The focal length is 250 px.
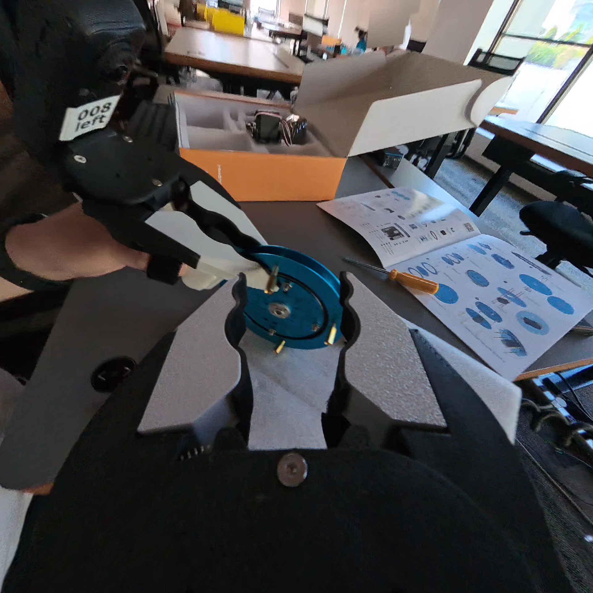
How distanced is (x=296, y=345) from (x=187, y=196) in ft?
0.543

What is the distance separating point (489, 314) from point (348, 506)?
41.2 centimetres

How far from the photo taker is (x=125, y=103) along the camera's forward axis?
1.557m

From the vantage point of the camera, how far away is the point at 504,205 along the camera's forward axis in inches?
100.48

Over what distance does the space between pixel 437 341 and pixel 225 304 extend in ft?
0.956

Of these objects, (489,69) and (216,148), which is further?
(489,69)

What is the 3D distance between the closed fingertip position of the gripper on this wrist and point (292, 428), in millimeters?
145

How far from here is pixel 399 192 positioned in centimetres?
57.7

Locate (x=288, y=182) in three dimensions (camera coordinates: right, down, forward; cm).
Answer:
(-1.5, -21.1, 46.1)

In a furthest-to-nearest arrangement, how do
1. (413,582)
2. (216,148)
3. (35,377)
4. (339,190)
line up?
1. (339,190)
2. (216,148)
3. (35,377)
4. (413,582)

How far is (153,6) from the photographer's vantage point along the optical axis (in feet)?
6.929

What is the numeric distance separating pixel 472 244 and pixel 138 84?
2.094 m

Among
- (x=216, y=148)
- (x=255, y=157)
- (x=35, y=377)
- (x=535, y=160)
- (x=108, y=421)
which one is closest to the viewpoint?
(x=108, y=421)

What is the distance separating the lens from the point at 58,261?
19.9 cm

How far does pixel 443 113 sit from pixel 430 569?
2.055ft

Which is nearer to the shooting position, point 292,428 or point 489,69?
point 292,428

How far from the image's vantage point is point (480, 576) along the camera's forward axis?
3.8cm

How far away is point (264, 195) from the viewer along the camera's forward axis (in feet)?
1.536

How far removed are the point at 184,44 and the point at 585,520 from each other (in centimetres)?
262.6

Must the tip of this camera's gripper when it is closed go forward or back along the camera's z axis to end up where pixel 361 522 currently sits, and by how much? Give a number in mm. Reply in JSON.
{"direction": "back", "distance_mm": 110}

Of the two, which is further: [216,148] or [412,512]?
[216,148]

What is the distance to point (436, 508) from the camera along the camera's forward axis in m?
0.045

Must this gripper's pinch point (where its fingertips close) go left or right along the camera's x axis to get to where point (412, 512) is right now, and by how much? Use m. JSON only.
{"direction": "right", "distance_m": 0.022}

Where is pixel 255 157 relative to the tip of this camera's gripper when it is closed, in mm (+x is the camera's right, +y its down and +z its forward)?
(-66, -214, 254)

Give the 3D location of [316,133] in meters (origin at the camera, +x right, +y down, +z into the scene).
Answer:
(0.045, -0.371, 0.566)

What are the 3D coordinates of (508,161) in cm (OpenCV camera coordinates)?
(103.7, -66.2, 121.5)

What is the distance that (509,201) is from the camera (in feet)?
8.707
